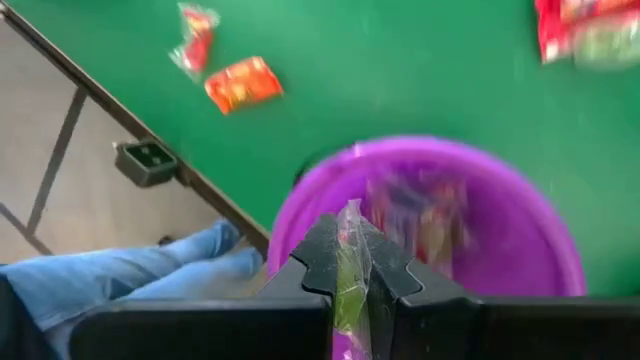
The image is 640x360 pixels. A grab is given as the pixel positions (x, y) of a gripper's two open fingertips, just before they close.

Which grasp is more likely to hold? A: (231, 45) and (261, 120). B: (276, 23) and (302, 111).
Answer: A

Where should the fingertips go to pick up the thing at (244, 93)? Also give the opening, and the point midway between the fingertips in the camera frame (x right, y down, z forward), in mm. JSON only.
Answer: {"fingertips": [[235, 53], [255, 112]], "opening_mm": 61, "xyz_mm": [-72, -95, 327]}

